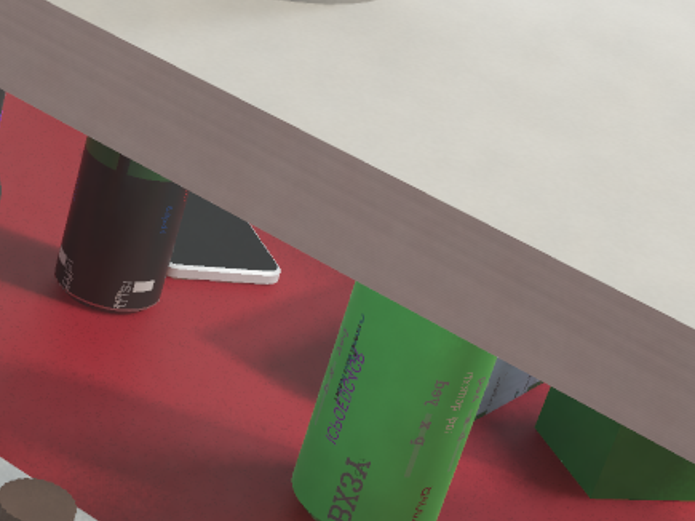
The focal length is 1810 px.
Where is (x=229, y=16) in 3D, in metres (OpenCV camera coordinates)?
(-0.017, -0.035, 0.259)

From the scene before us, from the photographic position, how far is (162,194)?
834 mm

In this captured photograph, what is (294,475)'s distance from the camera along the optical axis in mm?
759

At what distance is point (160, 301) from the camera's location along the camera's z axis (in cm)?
88.6

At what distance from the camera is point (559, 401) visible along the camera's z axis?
0.861 m

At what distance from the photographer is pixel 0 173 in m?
0.964

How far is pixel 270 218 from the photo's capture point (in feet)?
0.762

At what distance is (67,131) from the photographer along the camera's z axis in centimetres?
103.9

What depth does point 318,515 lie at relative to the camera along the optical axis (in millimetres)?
742

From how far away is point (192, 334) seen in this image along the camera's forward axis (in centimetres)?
86.5
